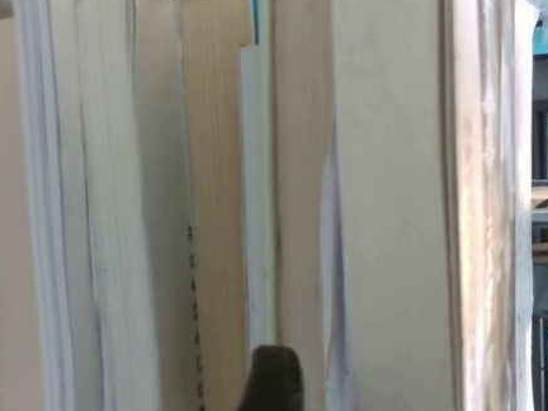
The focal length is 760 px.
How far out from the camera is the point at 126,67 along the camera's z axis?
19.4 cm

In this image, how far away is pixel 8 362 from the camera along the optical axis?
22.6cm

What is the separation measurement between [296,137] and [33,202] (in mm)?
71

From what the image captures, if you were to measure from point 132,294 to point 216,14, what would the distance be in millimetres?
83

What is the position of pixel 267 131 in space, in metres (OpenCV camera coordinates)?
(-0.002, -0.017, 0.175)

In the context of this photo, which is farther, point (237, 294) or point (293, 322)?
point (237, 294)

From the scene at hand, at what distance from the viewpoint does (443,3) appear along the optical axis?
14.0cm

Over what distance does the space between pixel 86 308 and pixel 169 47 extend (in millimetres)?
75

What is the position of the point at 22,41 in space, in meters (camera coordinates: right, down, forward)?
(-0.064, -0.042, 0.191)

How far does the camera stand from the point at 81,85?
0.638 feet

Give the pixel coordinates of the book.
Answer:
(396,217)

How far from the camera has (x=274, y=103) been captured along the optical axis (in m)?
0.18

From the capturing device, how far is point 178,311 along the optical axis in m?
0.21

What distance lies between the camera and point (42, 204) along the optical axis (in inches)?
7.66

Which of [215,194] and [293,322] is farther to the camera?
[215,194]

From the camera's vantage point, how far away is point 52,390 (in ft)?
0.64
